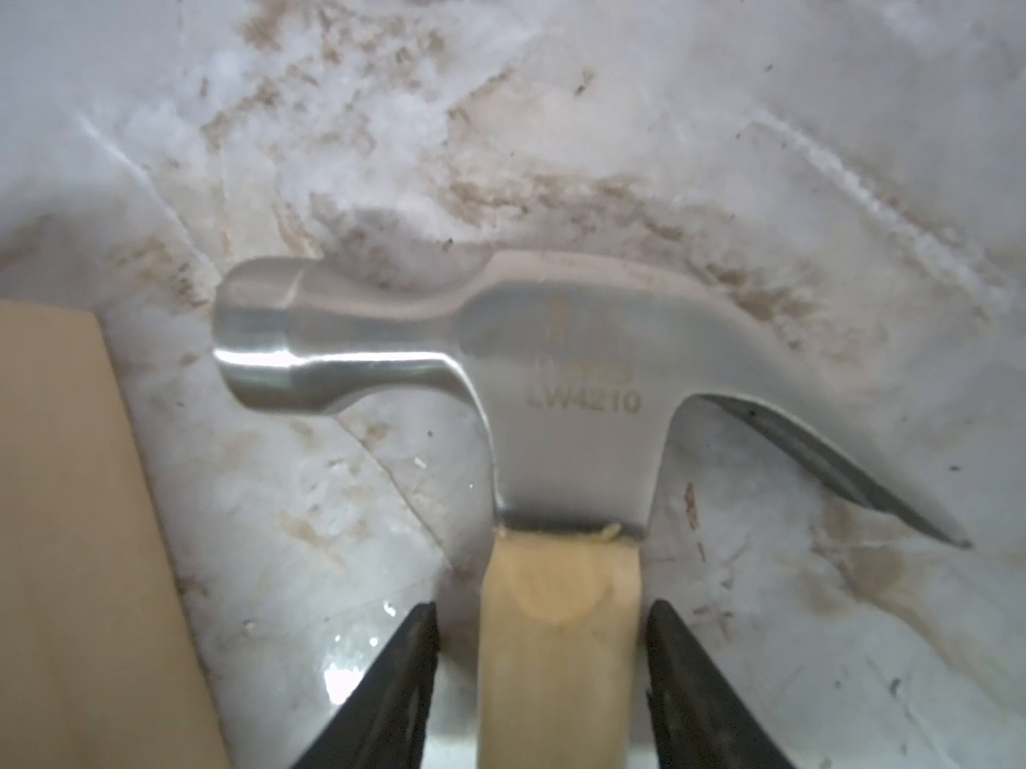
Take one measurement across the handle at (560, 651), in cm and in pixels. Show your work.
Real size ~ 2.7 cm
Edges: (479, 648), (635, 654)
Apparent size = sqrt((635 - 479)**2 + (654 - 648)**2) = 156 px
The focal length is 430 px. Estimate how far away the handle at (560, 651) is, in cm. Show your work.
Depth = focal length * real size / apparent size = 430 * 2.7 / 156 = 7.4 cm
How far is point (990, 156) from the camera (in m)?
0.097
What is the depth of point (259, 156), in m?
0.101
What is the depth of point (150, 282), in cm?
10.1
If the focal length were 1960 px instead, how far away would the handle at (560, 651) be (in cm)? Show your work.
Depth = focal length * real size / apparent size = 1960 * 2.7 / 156 = 33.9 cm
